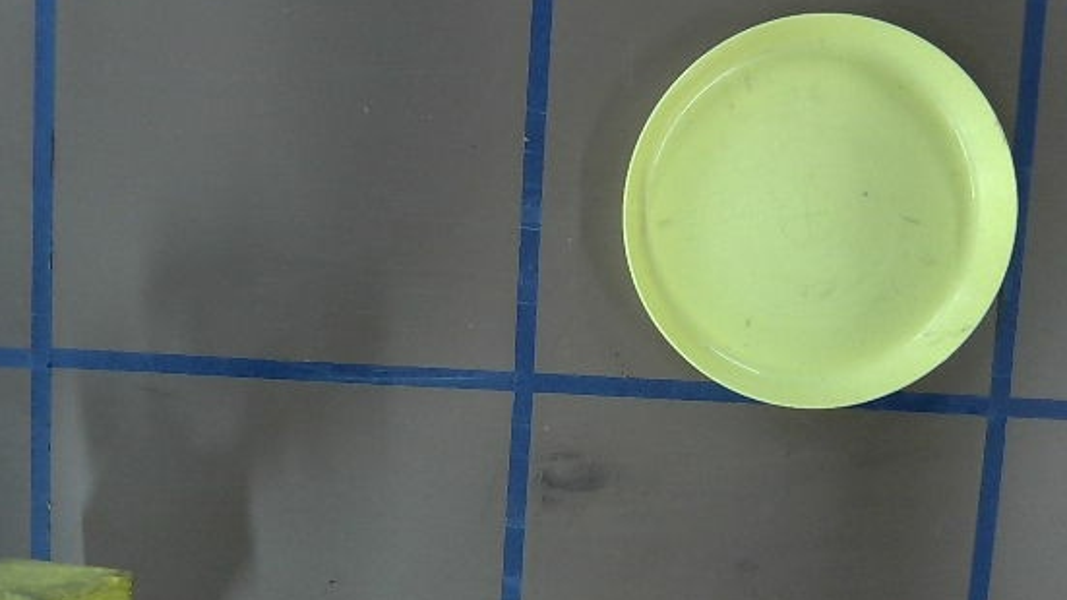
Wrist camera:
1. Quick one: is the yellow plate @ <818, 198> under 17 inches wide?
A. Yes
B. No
A
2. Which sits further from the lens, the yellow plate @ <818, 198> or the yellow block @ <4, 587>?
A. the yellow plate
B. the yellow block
A
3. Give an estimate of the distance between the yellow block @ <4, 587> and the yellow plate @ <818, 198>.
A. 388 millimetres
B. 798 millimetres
A
